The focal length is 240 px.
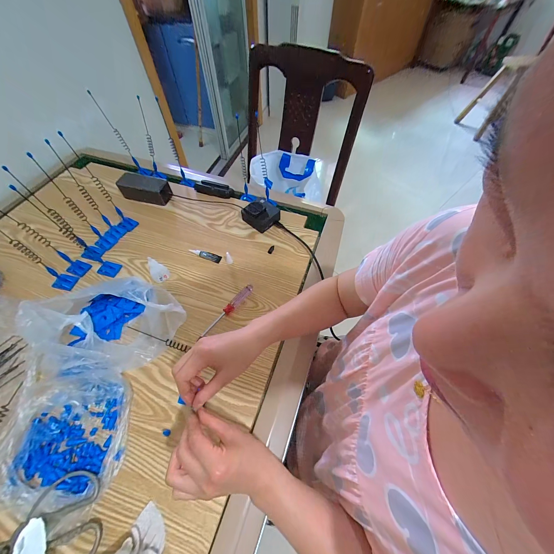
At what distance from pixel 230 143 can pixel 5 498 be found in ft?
7.51

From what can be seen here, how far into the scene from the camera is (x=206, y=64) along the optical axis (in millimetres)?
1681

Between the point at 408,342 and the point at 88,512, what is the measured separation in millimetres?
481

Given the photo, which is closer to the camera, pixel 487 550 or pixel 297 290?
pixel 487 550

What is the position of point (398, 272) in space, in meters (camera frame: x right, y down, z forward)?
(0.142, -0.005, 0.282)

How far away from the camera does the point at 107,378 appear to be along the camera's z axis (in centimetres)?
41.1

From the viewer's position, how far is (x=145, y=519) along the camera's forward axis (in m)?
0.33

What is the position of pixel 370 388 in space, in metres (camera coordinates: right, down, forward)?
(0.114, 0.136, 0.294)

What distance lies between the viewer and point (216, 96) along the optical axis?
1863 millimetres

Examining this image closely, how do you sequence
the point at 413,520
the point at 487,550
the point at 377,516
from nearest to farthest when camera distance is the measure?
the point at 487,550 → the point at 413,520 → the point at 377,516

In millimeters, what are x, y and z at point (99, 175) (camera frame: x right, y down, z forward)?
(-532, -305, 721)

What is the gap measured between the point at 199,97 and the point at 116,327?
236.0 cm

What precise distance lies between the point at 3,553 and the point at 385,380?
52.7cm

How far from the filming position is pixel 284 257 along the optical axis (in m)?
0.57

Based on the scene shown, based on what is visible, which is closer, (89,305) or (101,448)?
(101,448)

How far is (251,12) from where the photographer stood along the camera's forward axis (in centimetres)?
129.6

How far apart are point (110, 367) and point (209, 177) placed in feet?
1.96

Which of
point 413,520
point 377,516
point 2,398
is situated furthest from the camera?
point 2,398

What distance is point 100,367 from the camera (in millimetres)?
409

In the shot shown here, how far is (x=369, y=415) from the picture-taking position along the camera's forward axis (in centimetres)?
28.2

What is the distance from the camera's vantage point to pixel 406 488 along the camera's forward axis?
8.30 inches

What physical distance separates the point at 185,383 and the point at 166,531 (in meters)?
0.22

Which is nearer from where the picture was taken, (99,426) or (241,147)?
(99,426)
